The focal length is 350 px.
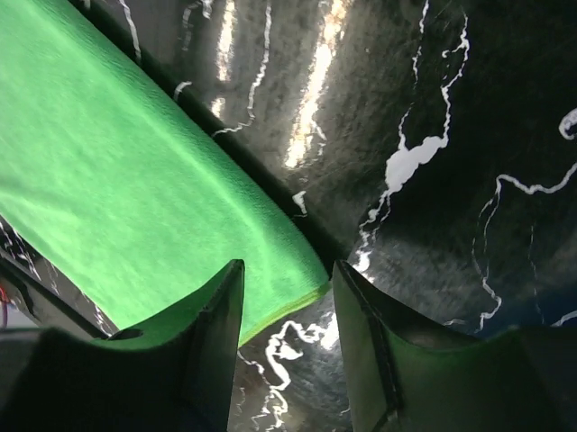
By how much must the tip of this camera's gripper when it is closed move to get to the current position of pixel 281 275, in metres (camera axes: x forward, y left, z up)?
(0.027, 0.003, -0.009)

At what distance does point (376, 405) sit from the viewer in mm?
75

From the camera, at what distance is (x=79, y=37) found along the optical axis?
0.170 metres

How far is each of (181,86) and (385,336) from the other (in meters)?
0.147

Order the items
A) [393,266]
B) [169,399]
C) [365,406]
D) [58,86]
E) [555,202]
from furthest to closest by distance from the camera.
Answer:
[58,86] > [393,266] > [555,202] > [365,406] > [169,399]

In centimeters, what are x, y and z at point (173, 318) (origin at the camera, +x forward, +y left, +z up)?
(8.4, 2.8, -2.4)

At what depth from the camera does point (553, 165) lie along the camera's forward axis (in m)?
0.108

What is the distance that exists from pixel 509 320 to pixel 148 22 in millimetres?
202

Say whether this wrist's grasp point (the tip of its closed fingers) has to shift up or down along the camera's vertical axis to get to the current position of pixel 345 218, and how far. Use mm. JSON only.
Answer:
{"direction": "up", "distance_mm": 20}

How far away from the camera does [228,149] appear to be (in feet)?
0.563

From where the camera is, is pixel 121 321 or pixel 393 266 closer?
pixel 393 266

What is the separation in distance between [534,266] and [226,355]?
0.366 ft

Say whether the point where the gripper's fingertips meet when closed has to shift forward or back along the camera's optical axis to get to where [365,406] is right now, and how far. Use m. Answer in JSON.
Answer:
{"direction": "back", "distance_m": 0.063}

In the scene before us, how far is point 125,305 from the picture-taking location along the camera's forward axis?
31.3cm

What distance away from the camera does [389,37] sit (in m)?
0.113

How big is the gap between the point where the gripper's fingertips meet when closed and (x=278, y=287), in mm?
37

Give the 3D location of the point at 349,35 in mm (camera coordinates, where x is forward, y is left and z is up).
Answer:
(119, -19, 63)

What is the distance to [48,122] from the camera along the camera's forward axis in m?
0.227

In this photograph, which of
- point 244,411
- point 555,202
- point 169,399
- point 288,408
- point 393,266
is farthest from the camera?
point 244,411

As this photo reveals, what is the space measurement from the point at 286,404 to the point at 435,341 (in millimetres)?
243

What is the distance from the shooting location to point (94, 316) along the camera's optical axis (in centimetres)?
40.1

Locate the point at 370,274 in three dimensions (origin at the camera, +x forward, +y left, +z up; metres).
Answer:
(0.166, -0.037, -0.026)

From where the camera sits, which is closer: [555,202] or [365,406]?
[365,406]

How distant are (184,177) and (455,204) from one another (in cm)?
13.1

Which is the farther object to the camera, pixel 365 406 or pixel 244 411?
pixel 244 411

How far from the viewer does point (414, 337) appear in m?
0.068
